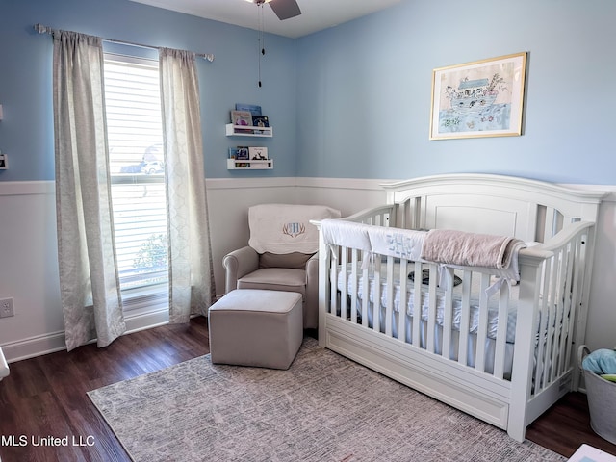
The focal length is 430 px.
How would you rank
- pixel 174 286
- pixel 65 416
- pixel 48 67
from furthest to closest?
1. pixel 174 286
2. pixel 48 67
3. pixel 65 416

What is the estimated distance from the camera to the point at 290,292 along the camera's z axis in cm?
305

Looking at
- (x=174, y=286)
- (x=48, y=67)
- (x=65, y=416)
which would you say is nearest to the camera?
(x=65, y=416)

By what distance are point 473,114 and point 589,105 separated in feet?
2.20

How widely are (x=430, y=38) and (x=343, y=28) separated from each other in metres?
0.91

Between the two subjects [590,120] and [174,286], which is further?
[174,286]

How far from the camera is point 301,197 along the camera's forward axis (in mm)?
4293

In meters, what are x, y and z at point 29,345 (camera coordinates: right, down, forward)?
(-1.90, 0.78, 2.96)

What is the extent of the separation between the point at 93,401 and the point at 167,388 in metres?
0.39

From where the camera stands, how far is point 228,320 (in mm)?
2701

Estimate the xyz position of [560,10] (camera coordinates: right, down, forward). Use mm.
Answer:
(1392, -1217, 2395)

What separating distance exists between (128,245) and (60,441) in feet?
5.09

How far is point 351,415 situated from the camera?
2.23 meters

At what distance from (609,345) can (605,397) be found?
47 cm

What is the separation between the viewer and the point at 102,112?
300 cm

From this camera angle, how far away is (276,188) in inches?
165

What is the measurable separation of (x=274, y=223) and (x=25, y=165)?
1.81 metres

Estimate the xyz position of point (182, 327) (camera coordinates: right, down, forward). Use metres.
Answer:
(-1.01, 0.78, 3.49)

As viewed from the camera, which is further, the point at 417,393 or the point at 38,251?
the point at 38,251

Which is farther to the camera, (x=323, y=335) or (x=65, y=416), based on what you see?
(x=323, y=335)

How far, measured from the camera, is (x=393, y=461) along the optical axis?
74.4 inches

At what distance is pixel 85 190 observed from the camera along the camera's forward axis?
2.94m

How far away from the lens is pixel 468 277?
209 cm
